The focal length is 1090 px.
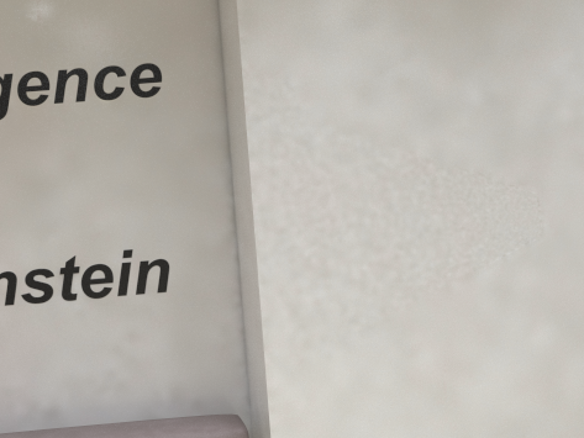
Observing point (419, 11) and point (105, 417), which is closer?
point (419, 11)

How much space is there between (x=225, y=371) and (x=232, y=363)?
0.07 m

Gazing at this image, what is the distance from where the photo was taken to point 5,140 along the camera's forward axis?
22.3 feet

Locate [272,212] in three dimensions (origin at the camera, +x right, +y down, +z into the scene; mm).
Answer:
(-115, -35, 6249)

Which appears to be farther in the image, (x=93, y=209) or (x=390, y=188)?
(x=93, y=209)

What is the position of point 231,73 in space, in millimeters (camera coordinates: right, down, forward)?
(-370, -890, 6677)

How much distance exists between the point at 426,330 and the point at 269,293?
93cm

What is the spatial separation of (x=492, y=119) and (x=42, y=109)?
9.04 ft

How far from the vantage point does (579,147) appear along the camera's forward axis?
6.55 m

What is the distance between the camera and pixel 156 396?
6995mm

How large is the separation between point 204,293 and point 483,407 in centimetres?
185

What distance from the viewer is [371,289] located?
6.35 meters

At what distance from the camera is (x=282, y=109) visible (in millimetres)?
6254

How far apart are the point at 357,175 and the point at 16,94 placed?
2239mm

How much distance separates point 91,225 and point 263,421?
1.65 meters

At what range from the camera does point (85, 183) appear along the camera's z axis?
6899 mm

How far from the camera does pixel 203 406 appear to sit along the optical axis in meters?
7.05

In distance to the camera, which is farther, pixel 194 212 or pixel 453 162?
pixel 194 212

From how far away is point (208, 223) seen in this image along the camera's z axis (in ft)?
23.1

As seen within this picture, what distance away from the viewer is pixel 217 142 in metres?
7.04

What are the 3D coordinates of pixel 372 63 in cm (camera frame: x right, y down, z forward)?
(45, -89, 634)
